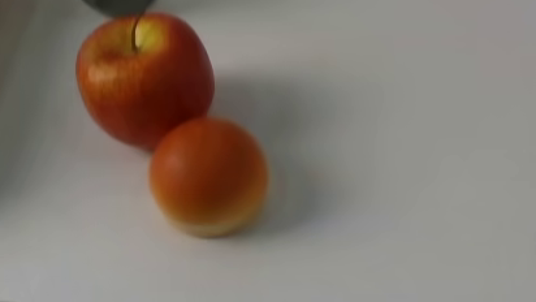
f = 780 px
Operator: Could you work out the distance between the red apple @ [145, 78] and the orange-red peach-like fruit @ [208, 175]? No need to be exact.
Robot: Roughly 7 centimetres.
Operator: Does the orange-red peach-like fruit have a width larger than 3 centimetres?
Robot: Yes.
